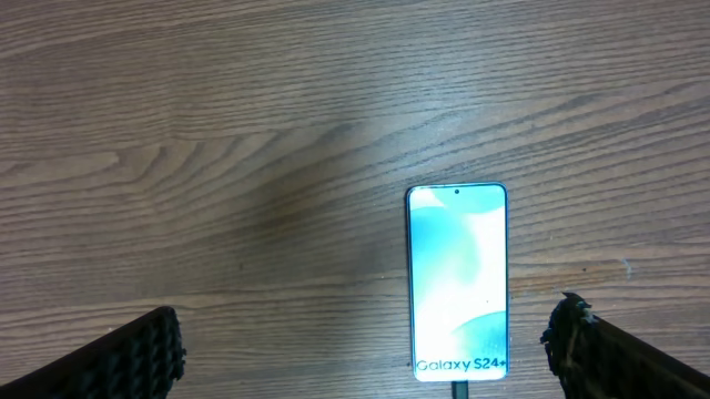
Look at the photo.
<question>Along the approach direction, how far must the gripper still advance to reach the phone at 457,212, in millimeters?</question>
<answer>Close to 170 mm.</answer>
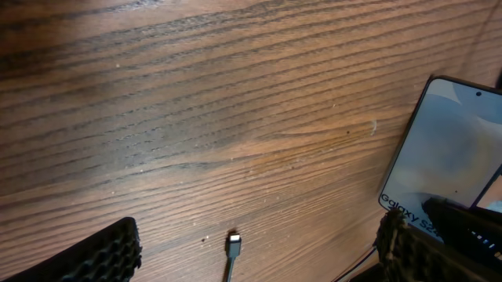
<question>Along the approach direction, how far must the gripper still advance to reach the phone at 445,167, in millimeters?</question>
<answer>Close to 136 mm.</answer>
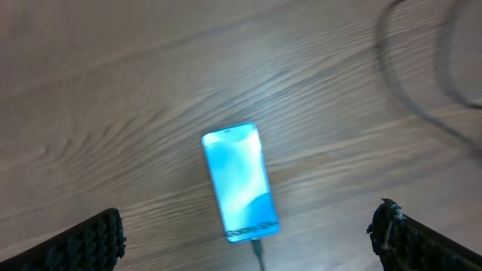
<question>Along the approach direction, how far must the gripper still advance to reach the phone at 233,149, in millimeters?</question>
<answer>Close to 227 mm.</answer>
